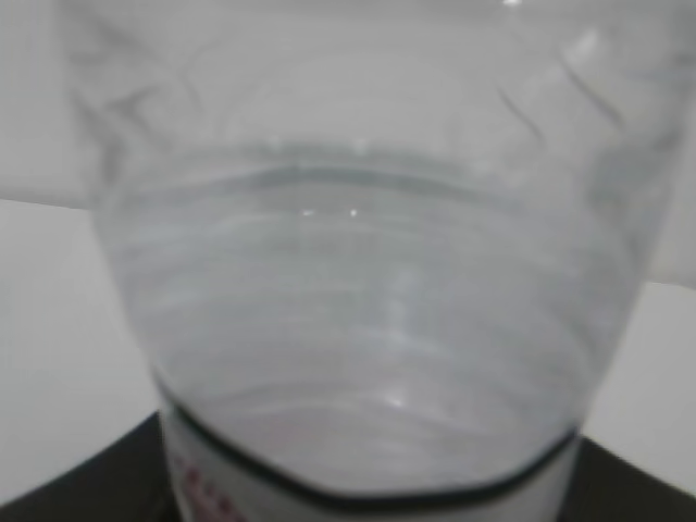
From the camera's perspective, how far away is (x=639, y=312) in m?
0.410

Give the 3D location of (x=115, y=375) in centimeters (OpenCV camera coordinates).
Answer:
(-14.6, 8.4, 33.5)

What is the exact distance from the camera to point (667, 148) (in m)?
0.401

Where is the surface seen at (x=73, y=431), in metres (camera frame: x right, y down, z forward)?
(-0.153, 0.105, 0.297)

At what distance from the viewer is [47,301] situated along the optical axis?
1.297 ft

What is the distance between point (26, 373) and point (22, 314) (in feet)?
0.213

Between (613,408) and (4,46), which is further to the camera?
(4,46)

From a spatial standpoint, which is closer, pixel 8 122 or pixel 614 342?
pixel 614 342

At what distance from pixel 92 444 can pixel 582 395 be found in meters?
0.289

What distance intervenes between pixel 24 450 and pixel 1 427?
0.083 feet

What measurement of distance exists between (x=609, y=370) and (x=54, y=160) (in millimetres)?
497

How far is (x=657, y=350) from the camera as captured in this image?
37.3cm

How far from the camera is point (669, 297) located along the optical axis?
428mm

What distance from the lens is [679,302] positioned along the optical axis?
422mm

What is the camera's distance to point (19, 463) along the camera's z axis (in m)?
0.278

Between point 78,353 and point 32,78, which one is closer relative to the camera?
point 78,353

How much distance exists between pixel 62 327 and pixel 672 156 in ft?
1.503

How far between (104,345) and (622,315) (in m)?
0.371

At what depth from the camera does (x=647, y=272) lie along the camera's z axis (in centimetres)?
45.1

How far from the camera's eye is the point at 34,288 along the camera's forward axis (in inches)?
16.06

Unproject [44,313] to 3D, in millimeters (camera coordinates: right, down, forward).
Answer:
(-218, 52, 383)
